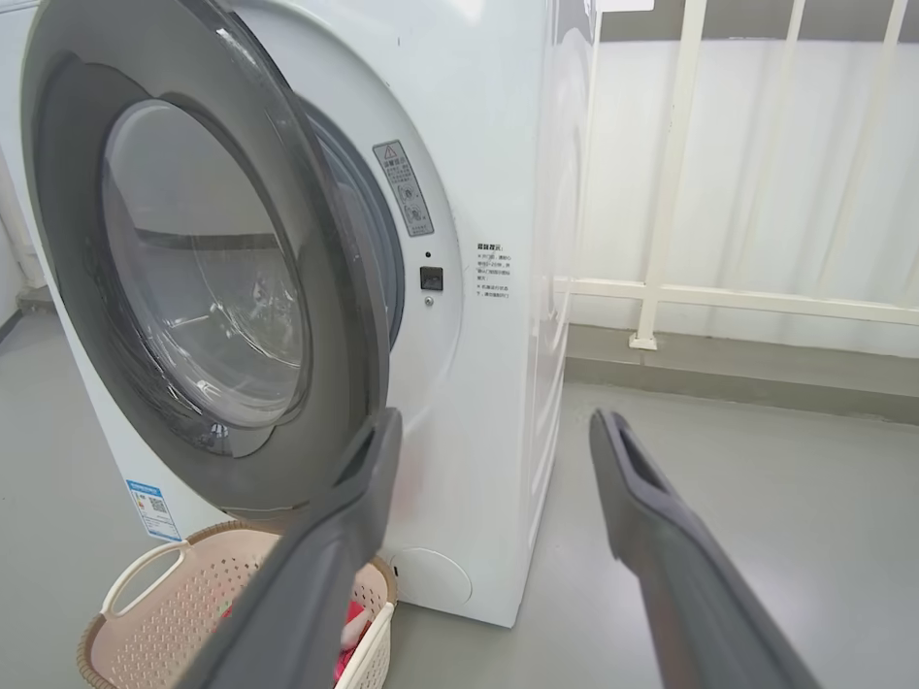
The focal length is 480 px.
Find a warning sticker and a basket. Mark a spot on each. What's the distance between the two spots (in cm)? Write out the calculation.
Warning sticker: pixel (391, 157), depth: about 40.1 cm
Basket: pixel (142, 639), depth: about 49.5 cm
Difference in the image plane: about 55.6 cm
Depth difference = 49.5 - 40.1 = 9.4 cm
Distance = sqrt(difference in the image plane^2 + depth difference^2) = sqrt(55.6^2 + 9.4^2) = 56.4 cm
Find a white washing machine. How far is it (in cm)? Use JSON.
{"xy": [306, 152], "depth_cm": 27.2}
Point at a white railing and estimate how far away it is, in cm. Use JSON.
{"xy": [646, 290], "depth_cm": 114.5}
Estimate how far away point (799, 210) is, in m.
1.057
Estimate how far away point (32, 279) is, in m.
1.643
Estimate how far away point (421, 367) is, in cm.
47.4
